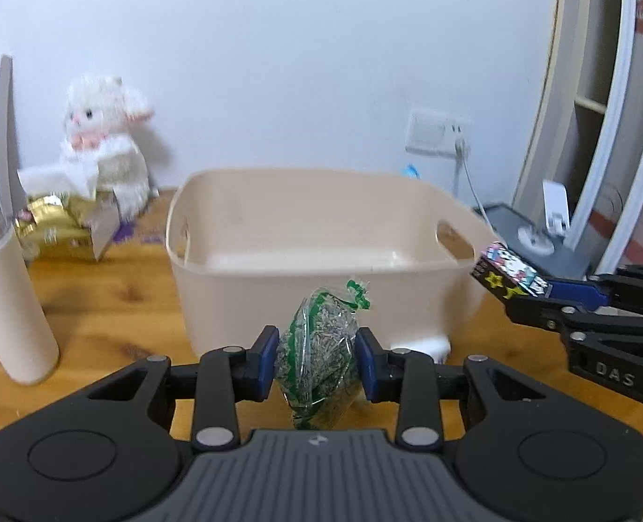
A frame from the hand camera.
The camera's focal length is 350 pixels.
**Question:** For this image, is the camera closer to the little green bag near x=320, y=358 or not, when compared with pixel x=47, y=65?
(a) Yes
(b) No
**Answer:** a

